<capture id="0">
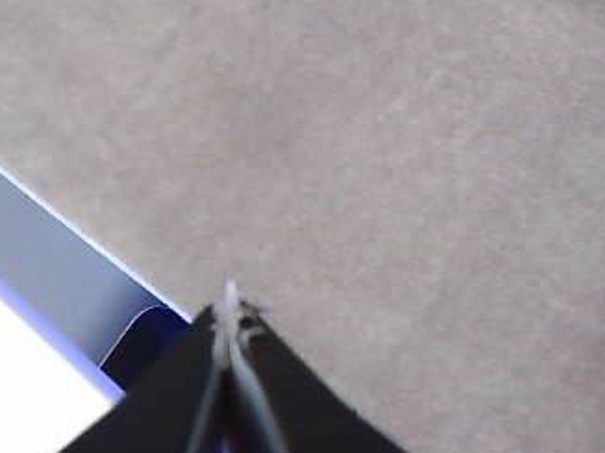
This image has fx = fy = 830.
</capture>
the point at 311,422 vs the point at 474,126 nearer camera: The point at 311,422.
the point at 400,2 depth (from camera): 13 inches.
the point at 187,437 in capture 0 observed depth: 4 inches.
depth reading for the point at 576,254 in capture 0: 11 inches.
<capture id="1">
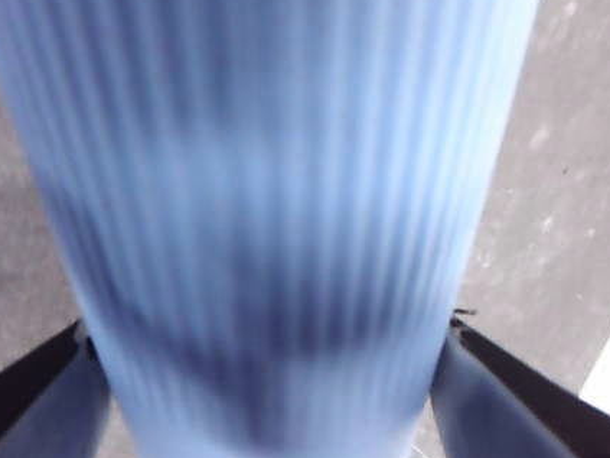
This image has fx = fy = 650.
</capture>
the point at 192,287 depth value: 3 inches.
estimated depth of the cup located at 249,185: 3 inches.
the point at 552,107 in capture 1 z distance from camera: 15 inches.
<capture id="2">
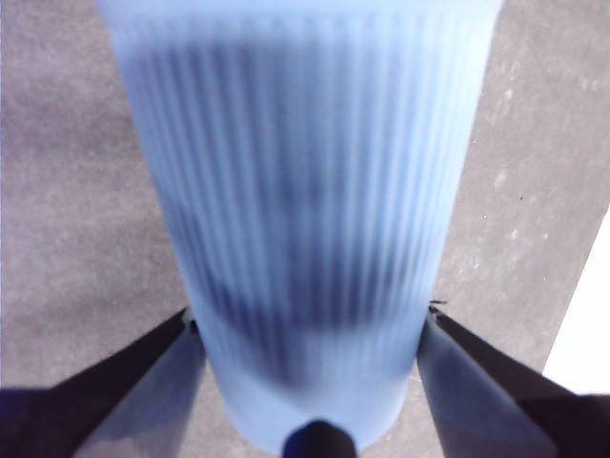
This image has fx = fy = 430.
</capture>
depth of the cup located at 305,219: 3 inches.
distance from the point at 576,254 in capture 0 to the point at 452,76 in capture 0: 3 inches.
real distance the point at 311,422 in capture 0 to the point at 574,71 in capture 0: 9 inches.
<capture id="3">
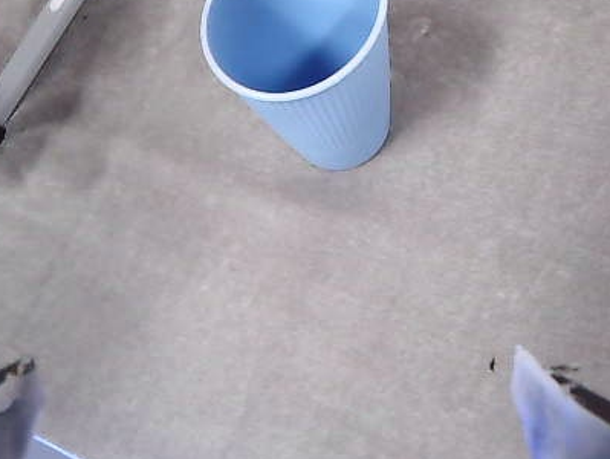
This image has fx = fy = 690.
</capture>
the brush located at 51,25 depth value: 18 inches.
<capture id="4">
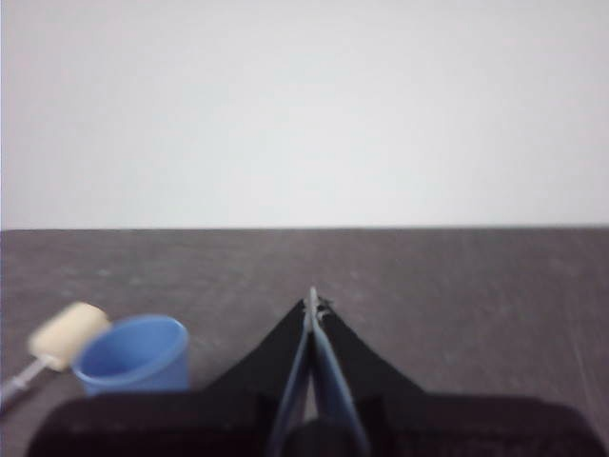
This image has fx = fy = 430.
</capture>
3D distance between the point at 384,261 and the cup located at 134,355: 16 inches.
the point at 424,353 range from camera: 18 inches.
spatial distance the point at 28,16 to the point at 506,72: 30 inches.
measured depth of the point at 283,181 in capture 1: 3 inches.
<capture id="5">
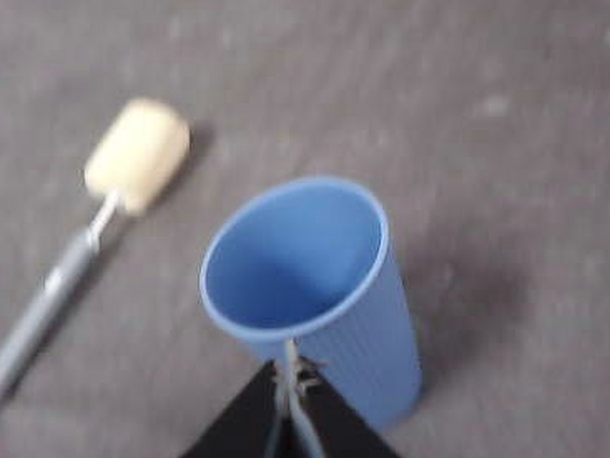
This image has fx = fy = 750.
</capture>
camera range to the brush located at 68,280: 20 inches.
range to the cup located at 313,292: 15 inches.
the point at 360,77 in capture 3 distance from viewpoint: 11 inches.
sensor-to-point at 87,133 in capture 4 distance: 31 inches.
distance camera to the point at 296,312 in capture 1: 3 inches.
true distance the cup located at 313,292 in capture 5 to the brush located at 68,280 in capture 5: 8 inches.
